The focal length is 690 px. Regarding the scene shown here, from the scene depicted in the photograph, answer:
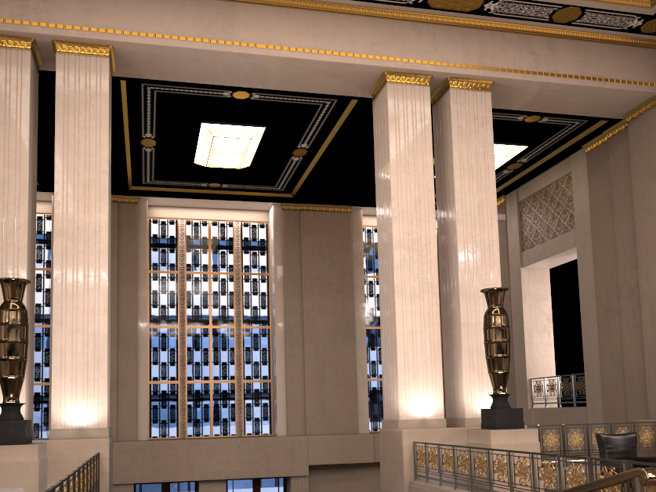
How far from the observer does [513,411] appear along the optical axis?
8.66m

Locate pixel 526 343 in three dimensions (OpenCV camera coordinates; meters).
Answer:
(4.56, 2.25, 15.88)

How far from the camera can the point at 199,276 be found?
1693 centimetres

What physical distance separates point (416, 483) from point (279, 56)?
6.36m

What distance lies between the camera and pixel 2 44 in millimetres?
9610

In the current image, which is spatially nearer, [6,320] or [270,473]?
[6,320]

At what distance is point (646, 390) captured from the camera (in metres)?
11.9

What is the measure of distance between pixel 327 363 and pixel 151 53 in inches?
345

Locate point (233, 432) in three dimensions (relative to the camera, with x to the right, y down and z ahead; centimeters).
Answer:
(-229, 448, 1621)

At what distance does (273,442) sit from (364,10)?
30.6 ft

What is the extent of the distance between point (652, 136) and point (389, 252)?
5.20 m

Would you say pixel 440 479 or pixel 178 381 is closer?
pixel 440 479

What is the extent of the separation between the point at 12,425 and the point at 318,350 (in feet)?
32.6

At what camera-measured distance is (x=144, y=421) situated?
15215mm

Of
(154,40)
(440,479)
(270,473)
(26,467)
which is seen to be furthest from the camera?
(270,473)

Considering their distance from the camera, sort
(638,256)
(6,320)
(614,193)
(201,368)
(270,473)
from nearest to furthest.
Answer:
(6,320)
(638,256)
(614,193)
(270,473)
(201,368)

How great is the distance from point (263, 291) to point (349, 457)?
4.63m

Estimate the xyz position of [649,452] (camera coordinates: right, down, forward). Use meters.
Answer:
(5.12, 3.28, 10.80)

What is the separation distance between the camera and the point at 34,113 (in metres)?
9.84

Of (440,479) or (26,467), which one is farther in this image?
(440,479)

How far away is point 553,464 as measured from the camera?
1448cm

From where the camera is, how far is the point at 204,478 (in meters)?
14.8

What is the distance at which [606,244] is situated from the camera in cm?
1333
